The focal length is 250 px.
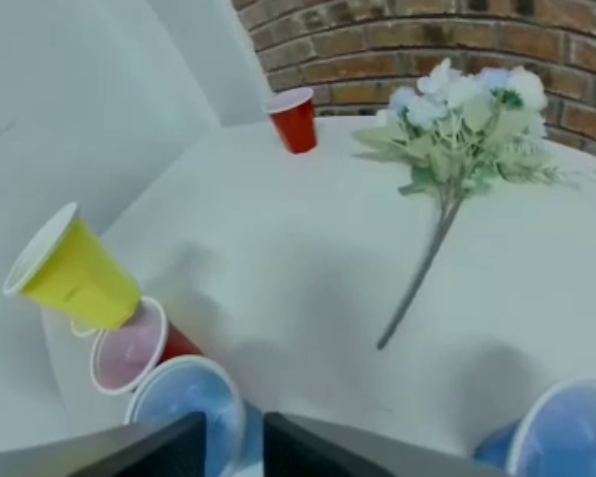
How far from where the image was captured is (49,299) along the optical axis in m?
0.10

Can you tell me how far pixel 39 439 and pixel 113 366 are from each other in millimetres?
833

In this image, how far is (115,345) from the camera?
14.4cm

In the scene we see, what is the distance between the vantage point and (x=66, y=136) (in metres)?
0.42

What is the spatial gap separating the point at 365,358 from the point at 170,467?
143 millimetres

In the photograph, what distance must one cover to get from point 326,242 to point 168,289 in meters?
0.19

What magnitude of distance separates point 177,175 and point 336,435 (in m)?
0.55

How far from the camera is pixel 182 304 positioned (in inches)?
9.73

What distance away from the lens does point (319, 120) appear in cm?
45.0

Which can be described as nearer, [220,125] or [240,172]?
[240,172]

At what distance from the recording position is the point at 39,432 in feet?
1.17

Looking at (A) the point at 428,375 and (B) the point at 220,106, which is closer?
(A) the point at 428,375

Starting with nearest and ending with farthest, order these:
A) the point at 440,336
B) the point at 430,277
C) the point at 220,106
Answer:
the point at 440,336 → the point at 430,277 → the point at 220,106

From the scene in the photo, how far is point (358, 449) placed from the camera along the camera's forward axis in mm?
65

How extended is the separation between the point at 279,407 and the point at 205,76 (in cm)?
66.7

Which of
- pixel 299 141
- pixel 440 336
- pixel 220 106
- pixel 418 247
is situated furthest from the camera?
pixel 220 106

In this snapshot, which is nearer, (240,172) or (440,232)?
(440,232)

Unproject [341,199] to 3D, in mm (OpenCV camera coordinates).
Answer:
(49, -44, 291)

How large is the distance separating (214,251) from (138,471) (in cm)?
26.2

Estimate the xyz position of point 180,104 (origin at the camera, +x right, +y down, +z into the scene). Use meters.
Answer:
(-0.288, -0.364, 0.598)

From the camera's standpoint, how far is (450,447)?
0.12m

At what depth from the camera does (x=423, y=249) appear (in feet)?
0.72

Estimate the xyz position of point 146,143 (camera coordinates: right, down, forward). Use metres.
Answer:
(-0.380, -0.267, 0.584)
